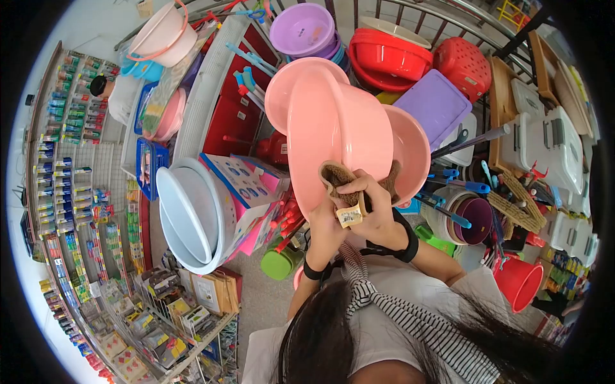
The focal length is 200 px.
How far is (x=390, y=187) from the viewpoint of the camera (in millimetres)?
343

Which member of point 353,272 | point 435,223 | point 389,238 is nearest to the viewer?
point 389,238

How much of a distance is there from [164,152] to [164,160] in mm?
37

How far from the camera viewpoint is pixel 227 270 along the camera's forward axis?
57.61 inches

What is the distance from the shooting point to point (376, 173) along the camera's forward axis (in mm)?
342

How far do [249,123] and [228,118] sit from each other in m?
0.276

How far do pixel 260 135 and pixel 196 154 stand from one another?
69.7 centimetres

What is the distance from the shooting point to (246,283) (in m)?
1.632

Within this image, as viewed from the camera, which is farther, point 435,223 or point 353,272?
point 435,223

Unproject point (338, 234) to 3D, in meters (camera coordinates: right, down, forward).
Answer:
(0.053, 0.074, 0.312)

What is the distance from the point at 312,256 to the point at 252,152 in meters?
1.218

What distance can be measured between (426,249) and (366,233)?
0.487 ft

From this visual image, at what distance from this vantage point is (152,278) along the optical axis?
1.192 m

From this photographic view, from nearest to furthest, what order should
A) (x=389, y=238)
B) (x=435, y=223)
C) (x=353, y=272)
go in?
(x=389, y=238) → (x=353, y=272) → (x=435, y=223)

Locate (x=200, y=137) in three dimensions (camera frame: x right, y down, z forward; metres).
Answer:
(-0.540, -0.266, 0.876)

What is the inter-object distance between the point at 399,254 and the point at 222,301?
160.0 cm

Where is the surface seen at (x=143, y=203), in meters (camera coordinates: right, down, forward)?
(-1.921, 0.170, 1.724)

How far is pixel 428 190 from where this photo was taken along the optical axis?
45.17 inches

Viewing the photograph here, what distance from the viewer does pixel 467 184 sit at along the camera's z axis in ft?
1.237

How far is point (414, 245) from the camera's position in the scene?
10.78 inches

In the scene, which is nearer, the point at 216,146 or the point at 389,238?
the point at 389,238

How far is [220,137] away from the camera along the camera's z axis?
94.3 centimetres
